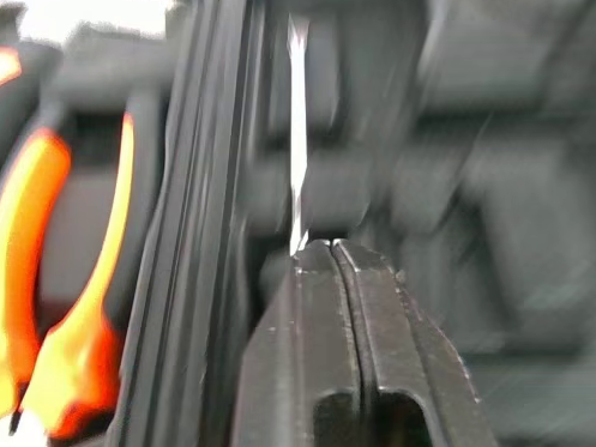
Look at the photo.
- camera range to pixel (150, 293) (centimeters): 11.6
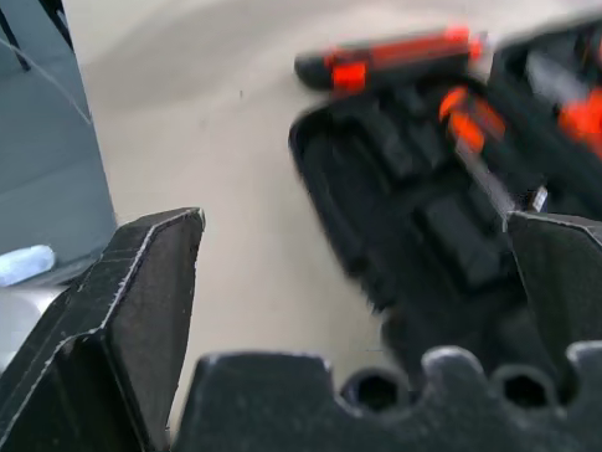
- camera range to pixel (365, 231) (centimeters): 26.8
